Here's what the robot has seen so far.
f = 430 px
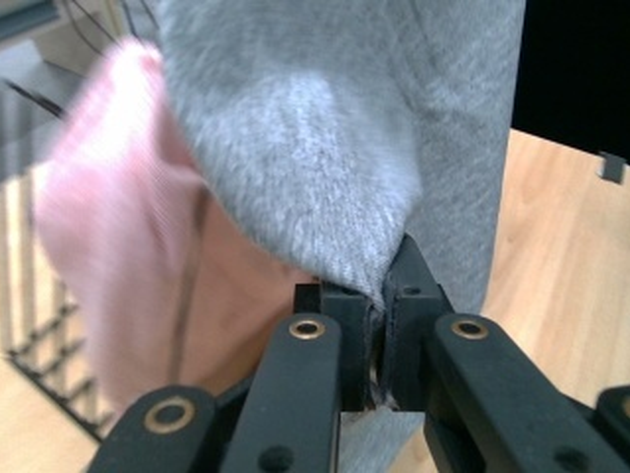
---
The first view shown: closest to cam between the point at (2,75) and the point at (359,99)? point at (359,99)
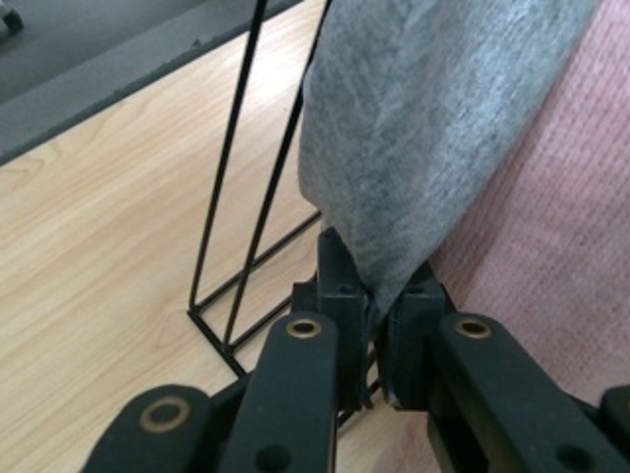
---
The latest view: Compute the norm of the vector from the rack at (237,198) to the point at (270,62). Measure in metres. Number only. 0.139
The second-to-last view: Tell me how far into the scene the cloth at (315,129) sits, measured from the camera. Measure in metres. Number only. 0.090
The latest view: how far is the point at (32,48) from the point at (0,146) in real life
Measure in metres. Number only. 0.431
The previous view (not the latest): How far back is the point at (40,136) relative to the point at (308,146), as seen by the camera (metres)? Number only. 1.376
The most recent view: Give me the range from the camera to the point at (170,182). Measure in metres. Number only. 0.284
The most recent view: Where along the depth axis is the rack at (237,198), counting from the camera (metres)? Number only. 0.275
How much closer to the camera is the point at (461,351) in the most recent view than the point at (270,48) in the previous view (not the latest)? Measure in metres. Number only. 0.025
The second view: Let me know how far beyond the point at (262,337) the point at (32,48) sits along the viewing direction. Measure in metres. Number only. 1.144
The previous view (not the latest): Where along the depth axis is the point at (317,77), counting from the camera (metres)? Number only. 0.093
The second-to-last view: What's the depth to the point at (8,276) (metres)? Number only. 0.365
